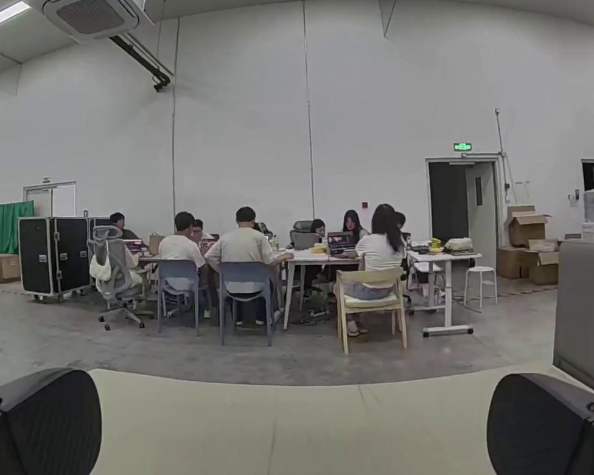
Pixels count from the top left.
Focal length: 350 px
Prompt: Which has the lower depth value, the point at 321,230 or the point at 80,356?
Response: The point at 80,356

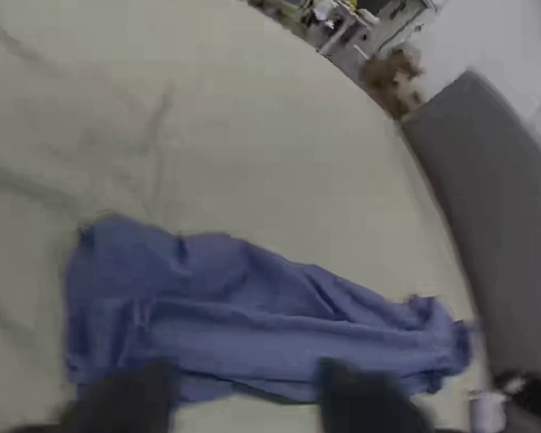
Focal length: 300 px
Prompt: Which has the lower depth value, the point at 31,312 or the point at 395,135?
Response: The point at 31,312

